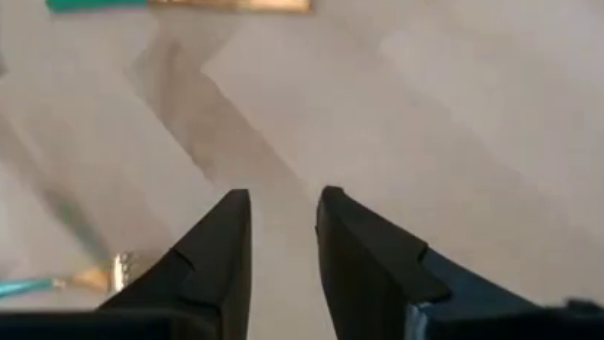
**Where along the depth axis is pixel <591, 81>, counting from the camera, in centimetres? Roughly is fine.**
28

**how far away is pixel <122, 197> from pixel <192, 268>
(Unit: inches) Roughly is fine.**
11

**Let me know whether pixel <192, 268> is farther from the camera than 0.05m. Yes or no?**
Yes

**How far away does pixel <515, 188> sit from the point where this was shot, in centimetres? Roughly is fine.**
28

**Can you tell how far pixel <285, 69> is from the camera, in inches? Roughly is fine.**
13

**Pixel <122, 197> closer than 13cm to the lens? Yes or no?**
No

